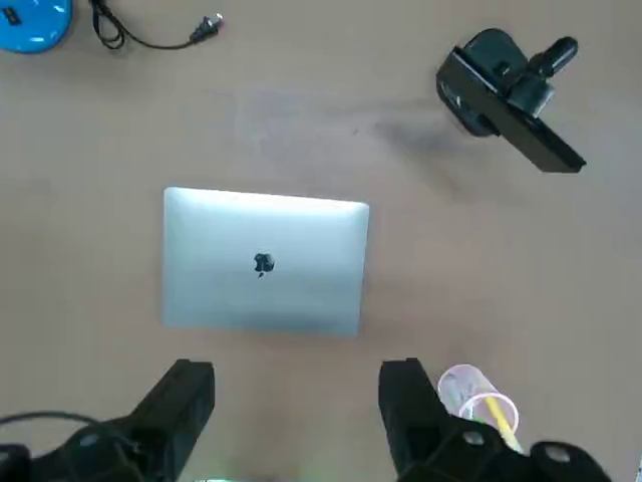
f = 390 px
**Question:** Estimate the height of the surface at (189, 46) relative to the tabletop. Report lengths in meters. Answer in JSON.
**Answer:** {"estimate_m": 0.000}

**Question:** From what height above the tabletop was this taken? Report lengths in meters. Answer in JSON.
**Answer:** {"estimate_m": 0.592}

